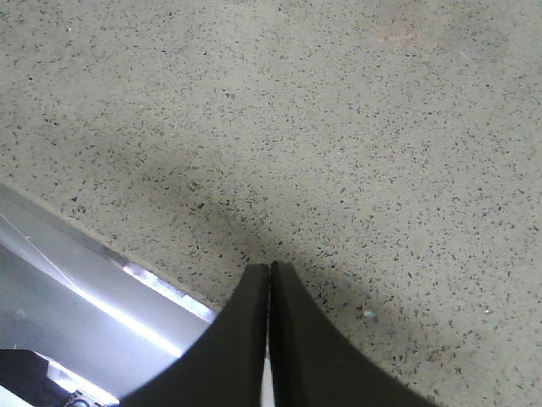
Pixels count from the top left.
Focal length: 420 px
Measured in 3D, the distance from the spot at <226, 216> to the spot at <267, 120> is 7.1 cm.
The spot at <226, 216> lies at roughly 22.2 cm from the camera.
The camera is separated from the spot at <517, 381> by 19.8 cm.
